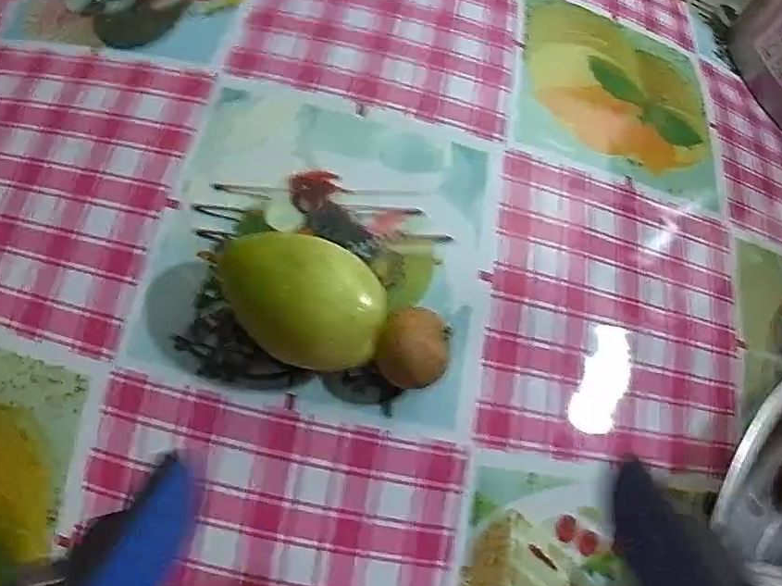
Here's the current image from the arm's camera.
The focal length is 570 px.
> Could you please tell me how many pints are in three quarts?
Six pints
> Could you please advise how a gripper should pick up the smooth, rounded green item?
It should close gently around the sides with light, even pressure, so the item is neither bruised nor allowed to roll away.
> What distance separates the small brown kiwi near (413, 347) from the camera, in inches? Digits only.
6.8
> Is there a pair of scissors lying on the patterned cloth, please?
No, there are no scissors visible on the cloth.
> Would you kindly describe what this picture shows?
A glossy green, oval fruit-like item and a smaller round brown one sit side by side on a pink-and-white checked tablecloth printed with food pictures, with gripper tips at the bottom edge and a metallic rim at the right.
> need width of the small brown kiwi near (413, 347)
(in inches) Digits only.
0.9
